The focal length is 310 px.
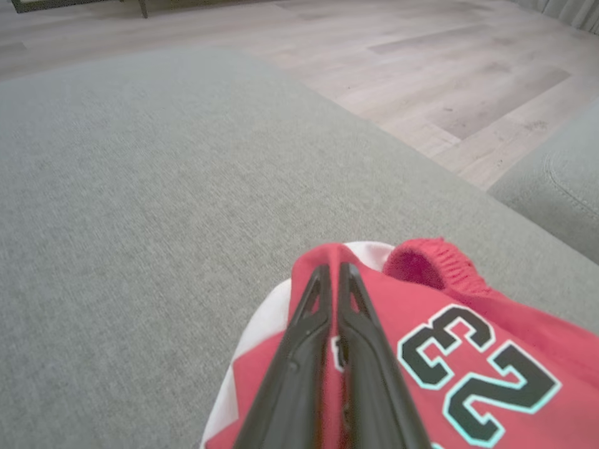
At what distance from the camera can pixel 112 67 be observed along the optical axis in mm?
355

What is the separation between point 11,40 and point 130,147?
5.507 feet

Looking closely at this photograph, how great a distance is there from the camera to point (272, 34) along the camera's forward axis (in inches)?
60.17

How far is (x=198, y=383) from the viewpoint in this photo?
12.8cm

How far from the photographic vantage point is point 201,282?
0.162 m

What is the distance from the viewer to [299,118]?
0.977 ft

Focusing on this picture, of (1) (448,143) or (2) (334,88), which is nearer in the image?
(1) (448,143)

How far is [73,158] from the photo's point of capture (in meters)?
0.235

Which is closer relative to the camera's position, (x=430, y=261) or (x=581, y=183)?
(x=430, y=261)

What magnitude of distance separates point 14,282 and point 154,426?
112 millimetres

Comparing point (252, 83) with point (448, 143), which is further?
point (448, 143)

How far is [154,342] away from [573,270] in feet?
0.851

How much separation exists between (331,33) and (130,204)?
171.2cm

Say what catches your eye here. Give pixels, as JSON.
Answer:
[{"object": "garment", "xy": [492, 349]}]

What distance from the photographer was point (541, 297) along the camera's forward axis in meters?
0.166

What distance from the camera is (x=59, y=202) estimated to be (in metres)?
0.203

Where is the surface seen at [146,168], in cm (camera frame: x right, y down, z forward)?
(-10.5, -3.8, 22.7)

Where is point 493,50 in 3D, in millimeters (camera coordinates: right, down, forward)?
(1080, -979, 1667)
